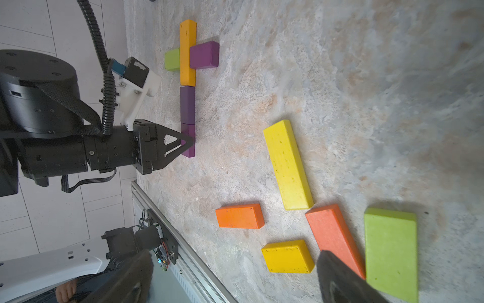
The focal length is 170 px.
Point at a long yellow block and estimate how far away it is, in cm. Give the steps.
Position in the image: (284, 155)
Endpoints: (274, 170), (301, 162)
Size in pixels = sqrt((301 - 274)^2 + (170 - 162)^2) = 28 px
Real size ≈ 3.1 cm
Distance = focal length * real size / size in pixels = 170 * 3.1 / 28 = 18.8 cm
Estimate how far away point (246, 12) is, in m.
0.21
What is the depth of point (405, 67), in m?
0.12
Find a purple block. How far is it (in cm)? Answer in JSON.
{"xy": [204, 53], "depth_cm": 25.8}
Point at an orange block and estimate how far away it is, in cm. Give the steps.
Position in the image: (236, 216)
Endpoints: (239, 205), (240, 228)
Size in pixels = sqrt((240 - 239)^2 + (228 - 205)^2) = 23 px
Real size ≈ 3.3 cm
Distance = focal length * real size / size in pixels = 170 * 3.3 / 23 = 24.4 cm
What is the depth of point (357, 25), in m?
0.14
